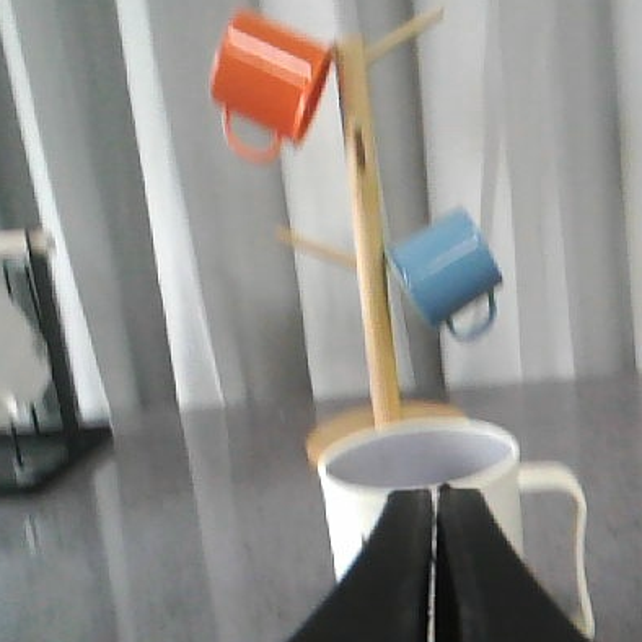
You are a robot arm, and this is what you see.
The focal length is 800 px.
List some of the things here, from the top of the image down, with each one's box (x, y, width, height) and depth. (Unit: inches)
1. wooden mug tree: [279, 8, 182, 455], 22.3 in
2. orange mug: [212, 10, 120, 153], 21.5 in
3. blue mug: [388, 209, 114, 132], 22.8 in

